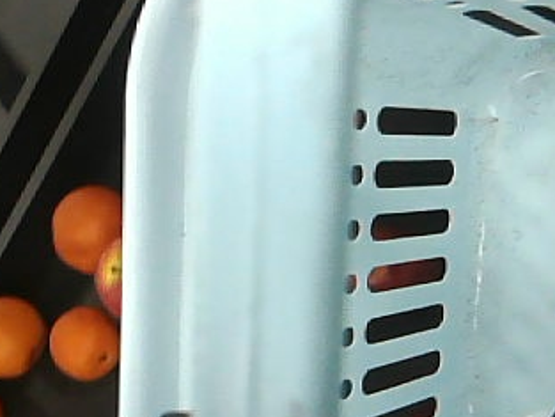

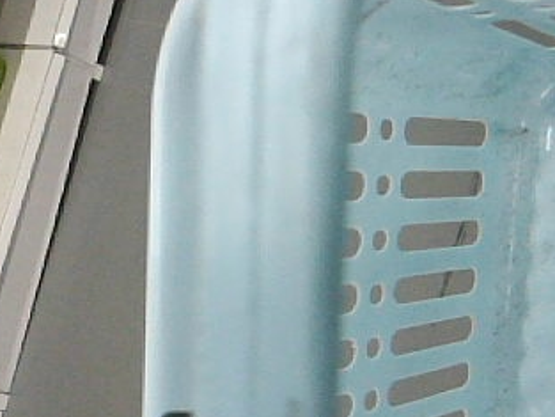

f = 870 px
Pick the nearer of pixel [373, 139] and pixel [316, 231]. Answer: pixel [316, 231]
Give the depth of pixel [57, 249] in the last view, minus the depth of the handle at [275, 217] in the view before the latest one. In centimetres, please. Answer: 212.0 centimeters
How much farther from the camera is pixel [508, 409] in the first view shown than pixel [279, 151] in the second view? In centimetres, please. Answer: 22.7 centimeters
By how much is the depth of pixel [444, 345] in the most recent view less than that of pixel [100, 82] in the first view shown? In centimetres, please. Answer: 65.2 centimeters
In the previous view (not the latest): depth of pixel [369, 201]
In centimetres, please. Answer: 27.8 centimeters
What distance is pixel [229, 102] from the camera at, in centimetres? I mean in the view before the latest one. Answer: 7.7 centimeters
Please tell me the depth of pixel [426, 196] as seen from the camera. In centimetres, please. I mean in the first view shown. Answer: 29.3 centimeters
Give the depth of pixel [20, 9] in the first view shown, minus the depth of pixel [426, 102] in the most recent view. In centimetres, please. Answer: 94.7 centimeters
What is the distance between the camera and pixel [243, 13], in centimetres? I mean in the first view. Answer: 7.7 centimeters
